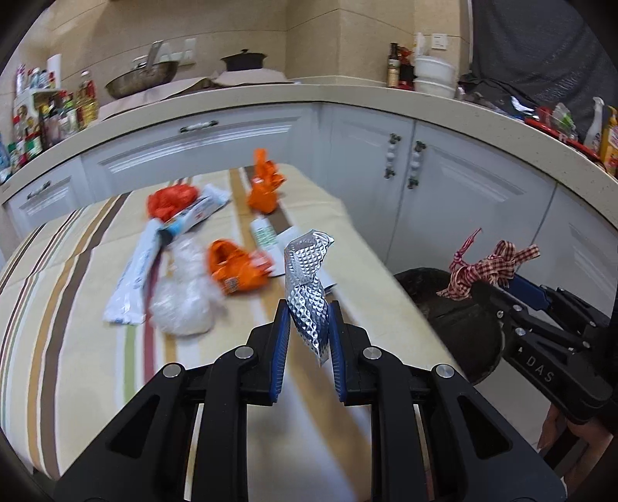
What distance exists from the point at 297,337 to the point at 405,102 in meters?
0.512

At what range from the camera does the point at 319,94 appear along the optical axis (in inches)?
26.49

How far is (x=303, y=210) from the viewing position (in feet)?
1.020

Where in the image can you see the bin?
(464,324)

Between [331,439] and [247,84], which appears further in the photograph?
[247,84]

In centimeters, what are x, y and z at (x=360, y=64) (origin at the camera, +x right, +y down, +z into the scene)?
(20.6, -75.1, 73.7)

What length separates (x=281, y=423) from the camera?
11.4 centimetres

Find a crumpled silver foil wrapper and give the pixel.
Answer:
[307, 278]

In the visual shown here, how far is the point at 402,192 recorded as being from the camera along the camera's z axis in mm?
562

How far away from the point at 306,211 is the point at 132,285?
223 mm

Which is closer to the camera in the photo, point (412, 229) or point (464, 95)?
point (412, 229)

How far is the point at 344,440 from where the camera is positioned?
0.105 m

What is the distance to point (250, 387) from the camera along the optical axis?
0.065 meters

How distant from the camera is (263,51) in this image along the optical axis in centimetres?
91.6

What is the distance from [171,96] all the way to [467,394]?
80.3 centimetres

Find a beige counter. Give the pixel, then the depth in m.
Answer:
[348, 97], 0.573 m

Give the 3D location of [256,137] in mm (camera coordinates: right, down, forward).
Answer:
(-170, -355, 685)

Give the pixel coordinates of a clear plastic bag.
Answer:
(185, 305)

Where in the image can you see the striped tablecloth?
[77,309]

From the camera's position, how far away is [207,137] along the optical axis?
60.8 centimetres

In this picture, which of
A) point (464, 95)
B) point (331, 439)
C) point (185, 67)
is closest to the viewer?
point (331, 439)

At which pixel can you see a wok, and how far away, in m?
[143, 77], 0.492 m

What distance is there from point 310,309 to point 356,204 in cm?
67.4
